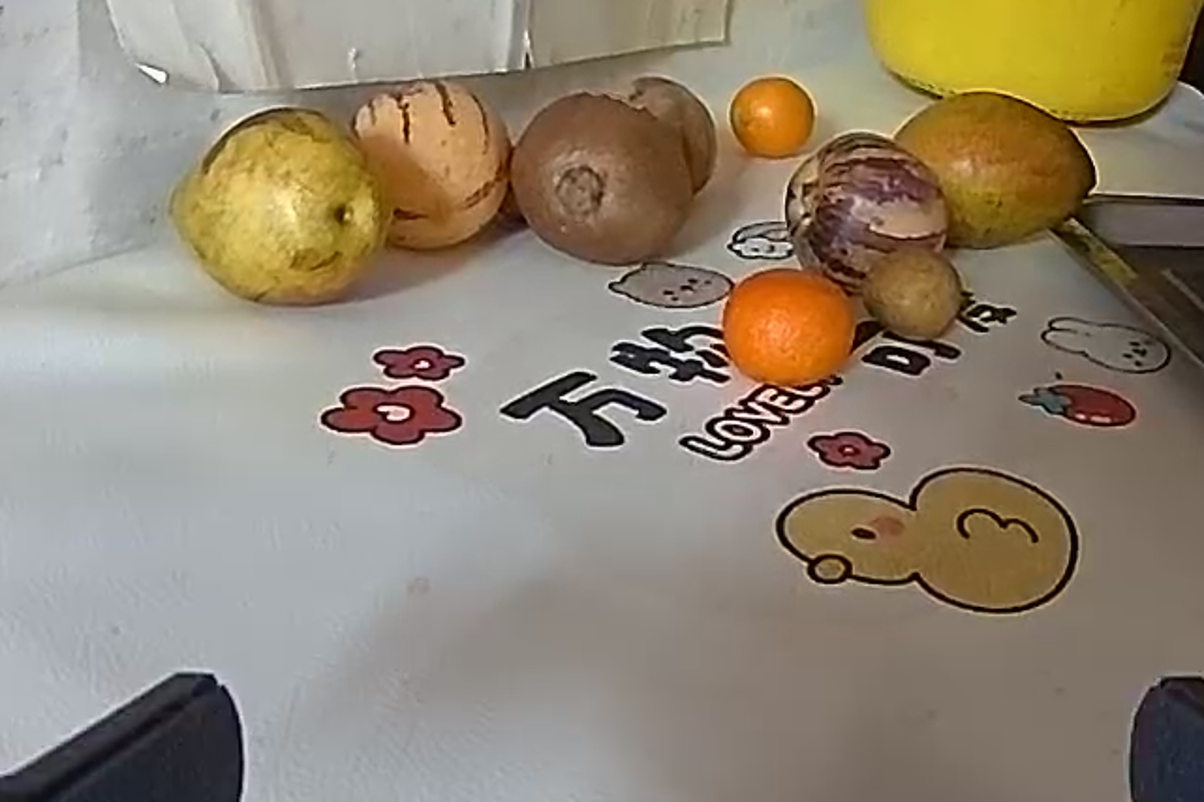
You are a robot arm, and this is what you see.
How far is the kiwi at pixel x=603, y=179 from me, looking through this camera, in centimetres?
That's 39.9 cm.
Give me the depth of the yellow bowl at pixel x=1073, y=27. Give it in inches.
I'd estimate 24.8 in.
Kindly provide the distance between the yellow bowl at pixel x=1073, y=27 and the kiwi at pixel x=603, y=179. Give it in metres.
0.327 m
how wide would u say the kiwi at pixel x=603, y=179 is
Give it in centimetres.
Looks like 5.3 cm.
